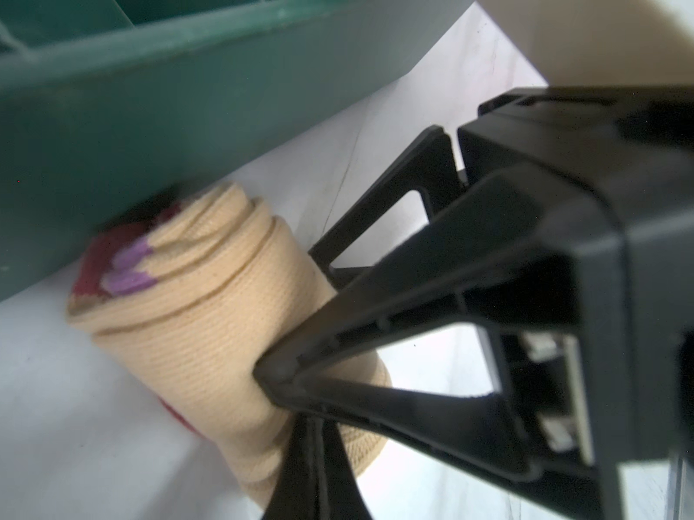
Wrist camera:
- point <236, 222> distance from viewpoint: 3.2 inches.
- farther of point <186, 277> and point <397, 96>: Point <397, 96>.
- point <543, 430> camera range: 2.5 inches.
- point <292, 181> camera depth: 5.8 inches.
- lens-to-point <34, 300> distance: 3.3 inches.
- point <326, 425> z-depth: 3.2 inches.
